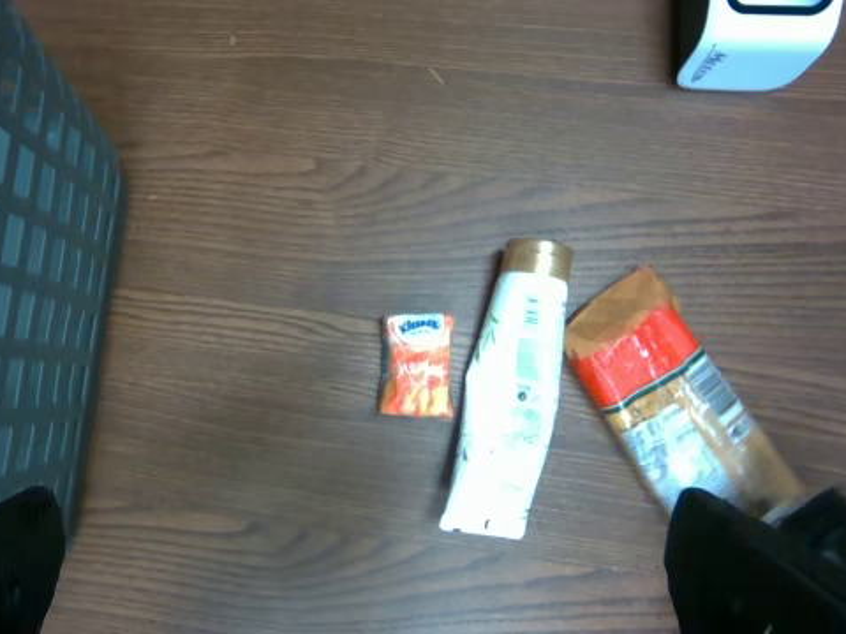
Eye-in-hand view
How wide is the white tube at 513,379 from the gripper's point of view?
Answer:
approximately 6.3 cm
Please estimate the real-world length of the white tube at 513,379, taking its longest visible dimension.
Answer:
approximately 20.7 cm
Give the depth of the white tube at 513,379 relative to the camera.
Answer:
approximately 39.7 cm
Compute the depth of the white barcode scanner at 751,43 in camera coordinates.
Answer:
approximately 40.0 cm
